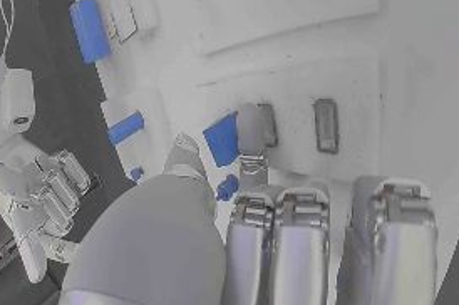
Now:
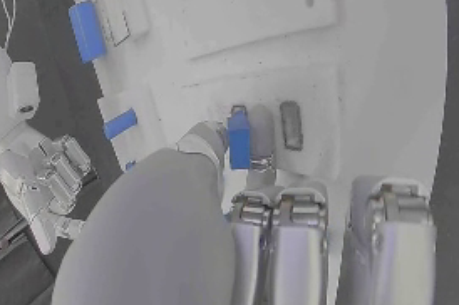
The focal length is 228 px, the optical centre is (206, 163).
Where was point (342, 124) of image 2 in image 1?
[381, 124]
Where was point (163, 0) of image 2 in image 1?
out of view
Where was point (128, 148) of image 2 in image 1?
[134, 154]
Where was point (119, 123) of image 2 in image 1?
[125, 127]
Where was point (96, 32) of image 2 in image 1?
[99, 31]
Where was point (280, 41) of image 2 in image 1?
[313, 31]
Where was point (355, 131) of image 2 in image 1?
[396, 131]
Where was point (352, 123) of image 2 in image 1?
[393, 122]
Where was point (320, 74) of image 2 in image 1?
[361, 68]
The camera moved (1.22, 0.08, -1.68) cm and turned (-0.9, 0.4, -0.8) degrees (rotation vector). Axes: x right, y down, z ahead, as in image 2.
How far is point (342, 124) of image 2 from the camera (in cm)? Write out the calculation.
In image 1: (381, 124)
Lens distortion: too large to triangulate
Estimated depth ≈ 10.7 cm
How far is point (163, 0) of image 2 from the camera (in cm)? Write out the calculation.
In image 1: out of view, so can't triangulate
Estimated depth ≈ 16.0 cm
